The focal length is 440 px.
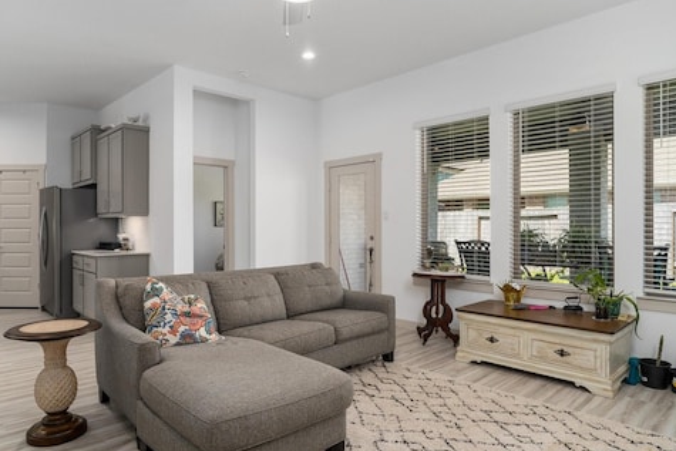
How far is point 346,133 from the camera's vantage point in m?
6.22

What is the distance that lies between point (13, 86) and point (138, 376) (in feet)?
17.8

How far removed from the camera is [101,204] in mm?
5796

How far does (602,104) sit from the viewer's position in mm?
4161

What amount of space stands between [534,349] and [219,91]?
14.6 feet

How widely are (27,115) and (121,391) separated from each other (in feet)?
19.4

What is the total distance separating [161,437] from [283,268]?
84.2 inches

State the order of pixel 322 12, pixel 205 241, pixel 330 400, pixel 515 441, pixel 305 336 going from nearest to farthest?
1. pixel 330 400
2. pixel 515 441
3. pixel 305 336
4. pixel 322 12
5. pixel 205 241

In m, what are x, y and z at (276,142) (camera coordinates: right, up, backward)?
(-0.86, 1.14, -6.11)

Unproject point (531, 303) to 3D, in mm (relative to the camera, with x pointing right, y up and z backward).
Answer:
(1884, -775, -4428)

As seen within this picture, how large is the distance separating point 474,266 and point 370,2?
289 centimetres

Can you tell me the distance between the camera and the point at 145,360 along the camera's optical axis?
2206mm

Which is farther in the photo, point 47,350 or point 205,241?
point 205,241

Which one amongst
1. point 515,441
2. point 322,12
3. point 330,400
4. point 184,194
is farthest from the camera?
point 184,194

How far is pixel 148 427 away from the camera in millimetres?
2103

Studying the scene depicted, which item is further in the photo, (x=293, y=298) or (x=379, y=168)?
(x=379, y=168)

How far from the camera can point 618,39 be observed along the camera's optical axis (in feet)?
13.3

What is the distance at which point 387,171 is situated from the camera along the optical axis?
5706mm

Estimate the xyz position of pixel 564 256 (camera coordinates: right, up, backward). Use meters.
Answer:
(2.14, -0.31, -4.35)

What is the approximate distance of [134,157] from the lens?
5.37m

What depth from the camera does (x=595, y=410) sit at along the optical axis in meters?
3.07

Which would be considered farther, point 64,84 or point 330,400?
point 64,84

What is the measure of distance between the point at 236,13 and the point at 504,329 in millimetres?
3633
